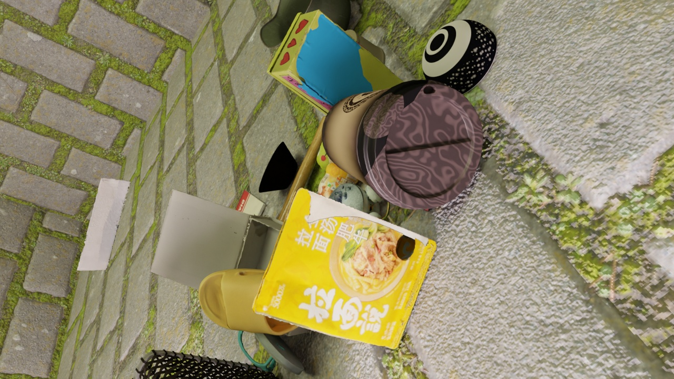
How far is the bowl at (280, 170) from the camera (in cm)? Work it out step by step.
Endpoints: (284, 142), (259, 192)
Actual span ≈ 12.2 cm
Span in the image = √((284 - 259)² + (192 - 142)²) = 56 px
Focal length ≈ 480 px
Distance from the camera = focal length × actual span / span in the image = 480 × 12.2 / 56 = 104.6 cm
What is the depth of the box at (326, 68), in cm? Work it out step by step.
Endpoints: (298, 13), (391, 87)
Actual span ≈ 20.7 cm
Span in the image = √((391 - 298)² + (87 - 13)²) = 119 px
Distance from the camera = focal length × actual span / span in the image = 480 × 20.7 / 119 = 83.5 cm
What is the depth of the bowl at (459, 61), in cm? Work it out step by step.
Endpoints: (473, 20), (447, 85)
Actual span ≈ 10.8 cm
Span in the image = √((473 - 447)² + (85 - 20)²) = 70 px
Distance from the camera = focal length × actual span / span in the image = 480 × 10.8 / 70 = 74.1 cm
